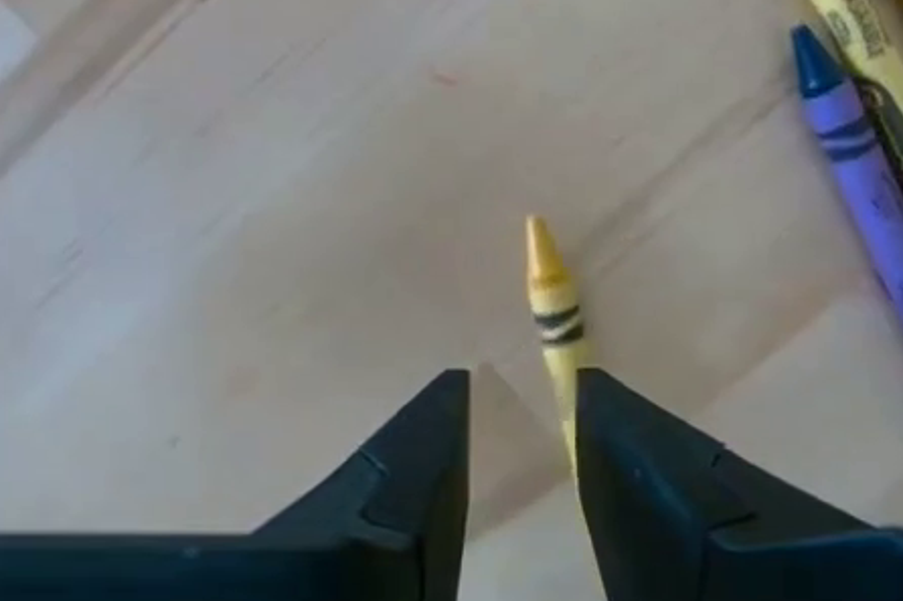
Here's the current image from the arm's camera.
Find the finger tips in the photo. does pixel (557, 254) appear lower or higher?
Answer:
higher
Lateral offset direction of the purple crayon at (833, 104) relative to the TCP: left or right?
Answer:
right
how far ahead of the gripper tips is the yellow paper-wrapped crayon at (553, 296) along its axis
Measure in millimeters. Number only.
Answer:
14
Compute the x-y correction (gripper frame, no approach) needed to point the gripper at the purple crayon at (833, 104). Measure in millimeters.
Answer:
right: 55, up: 47
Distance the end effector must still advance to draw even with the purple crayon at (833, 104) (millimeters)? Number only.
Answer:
23
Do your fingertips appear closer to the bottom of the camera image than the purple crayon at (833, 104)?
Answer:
yes
